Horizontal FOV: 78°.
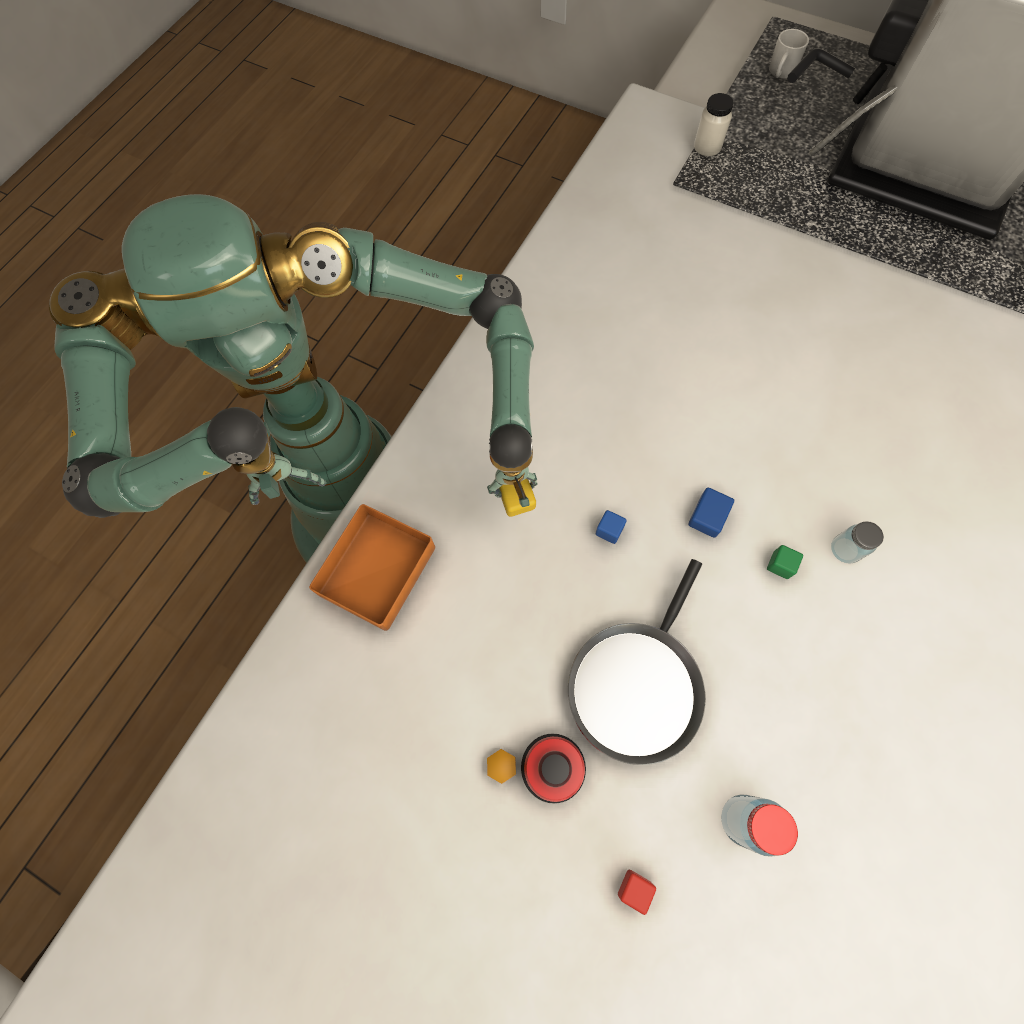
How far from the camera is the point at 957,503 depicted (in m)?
1.257

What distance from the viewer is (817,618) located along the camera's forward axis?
46.58 inches

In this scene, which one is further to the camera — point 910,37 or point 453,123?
point 453,123

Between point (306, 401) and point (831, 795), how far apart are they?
1204 mm

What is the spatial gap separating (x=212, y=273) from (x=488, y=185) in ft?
6.563

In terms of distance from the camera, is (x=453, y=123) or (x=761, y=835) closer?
(x=761, y=835)

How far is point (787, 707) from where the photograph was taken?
112.9 cm

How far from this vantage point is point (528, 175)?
8.470ft

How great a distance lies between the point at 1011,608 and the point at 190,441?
140.6 cm

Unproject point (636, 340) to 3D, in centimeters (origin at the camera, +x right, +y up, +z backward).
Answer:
(27.7, 38.2, -141.0)

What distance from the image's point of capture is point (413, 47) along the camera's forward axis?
112.39 inches

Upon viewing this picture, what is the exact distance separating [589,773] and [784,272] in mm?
1182

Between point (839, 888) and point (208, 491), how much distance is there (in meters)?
2.006

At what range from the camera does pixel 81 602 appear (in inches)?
78.34

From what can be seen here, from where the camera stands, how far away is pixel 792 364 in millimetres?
1379

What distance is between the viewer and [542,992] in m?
0.988

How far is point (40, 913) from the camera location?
1.690m

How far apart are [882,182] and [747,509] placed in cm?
91.4

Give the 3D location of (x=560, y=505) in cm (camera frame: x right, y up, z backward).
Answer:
(9.8, 1.3, -127.5)

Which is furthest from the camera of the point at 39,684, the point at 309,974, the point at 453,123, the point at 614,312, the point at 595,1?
the point at 453,123

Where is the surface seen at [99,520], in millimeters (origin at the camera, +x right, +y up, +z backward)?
(-1358, -28, -2087)

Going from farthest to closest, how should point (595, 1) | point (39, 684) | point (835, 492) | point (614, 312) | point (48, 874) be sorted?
point (595, 1)
point (39, 684)
point (48, 874)
point (614, 312)
point (835, 492)

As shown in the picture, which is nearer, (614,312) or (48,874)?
(614,312)
